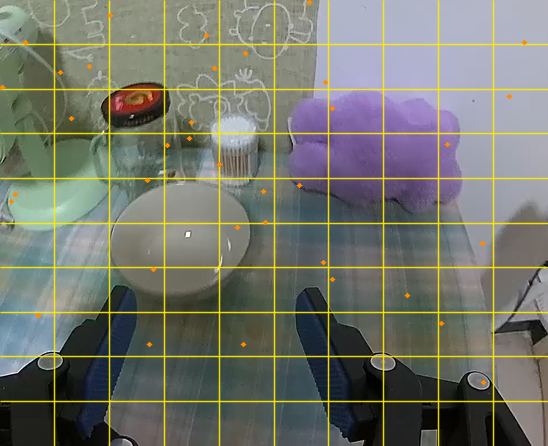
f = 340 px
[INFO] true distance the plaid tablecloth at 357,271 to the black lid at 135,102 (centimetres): 29
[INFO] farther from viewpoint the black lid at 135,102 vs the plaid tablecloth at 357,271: plaid tablecloth
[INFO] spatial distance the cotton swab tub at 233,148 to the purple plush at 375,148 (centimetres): 16
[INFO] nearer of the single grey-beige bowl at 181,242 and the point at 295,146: single grey-beige bowl at 181,242
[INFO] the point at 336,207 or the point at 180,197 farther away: point at 336,207
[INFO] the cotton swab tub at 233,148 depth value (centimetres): 38
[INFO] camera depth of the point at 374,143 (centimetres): 37
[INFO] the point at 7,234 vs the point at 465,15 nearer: point at 465,15
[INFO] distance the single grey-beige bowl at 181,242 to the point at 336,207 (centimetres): 19
